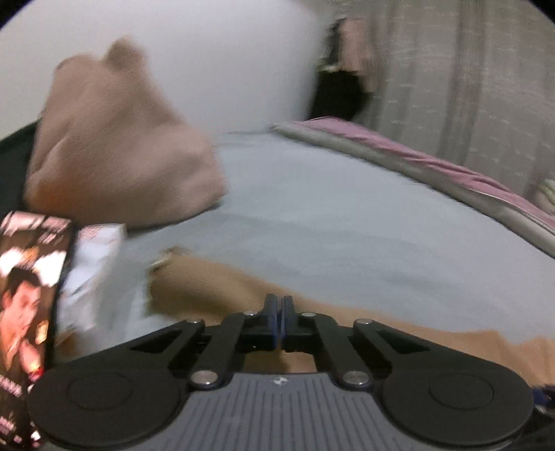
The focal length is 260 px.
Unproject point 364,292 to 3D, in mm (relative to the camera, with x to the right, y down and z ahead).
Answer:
(82, 52, 235)

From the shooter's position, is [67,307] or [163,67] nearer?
[67,307]

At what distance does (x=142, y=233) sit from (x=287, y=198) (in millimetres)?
236

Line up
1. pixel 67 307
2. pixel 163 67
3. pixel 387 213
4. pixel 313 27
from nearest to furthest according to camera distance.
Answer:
pixel 67 307 → pixel 387 213 → pixel 163 67 → pixel 313 27

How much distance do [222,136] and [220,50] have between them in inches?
34.05

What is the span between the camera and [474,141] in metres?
1.554

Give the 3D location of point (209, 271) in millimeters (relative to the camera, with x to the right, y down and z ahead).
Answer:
(-46, 22, 168)

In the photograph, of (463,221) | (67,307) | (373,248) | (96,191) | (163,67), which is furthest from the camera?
(163,67)

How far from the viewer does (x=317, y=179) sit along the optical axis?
0.548m

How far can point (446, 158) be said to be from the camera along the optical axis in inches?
68.67

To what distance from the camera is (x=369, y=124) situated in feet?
6.772

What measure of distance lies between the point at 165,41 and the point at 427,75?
6.509 feet

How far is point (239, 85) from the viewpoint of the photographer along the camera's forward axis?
1472mm

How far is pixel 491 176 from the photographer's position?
5.061 ft

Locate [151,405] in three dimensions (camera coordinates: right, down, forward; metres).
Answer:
(-0.028, 0.037, 0.043)

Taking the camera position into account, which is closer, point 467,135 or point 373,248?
point 373,248

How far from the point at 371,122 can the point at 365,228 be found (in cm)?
209.2

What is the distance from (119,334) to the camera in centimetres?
14.0

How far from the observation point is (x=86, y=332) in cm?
9.7

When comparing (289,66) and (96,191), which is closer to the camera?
(96,191)

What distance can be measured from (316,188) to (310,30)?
6.762 ft

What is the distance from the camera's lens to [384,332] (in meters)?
0.083

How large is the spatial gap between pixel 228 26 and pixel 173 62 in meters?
0.452
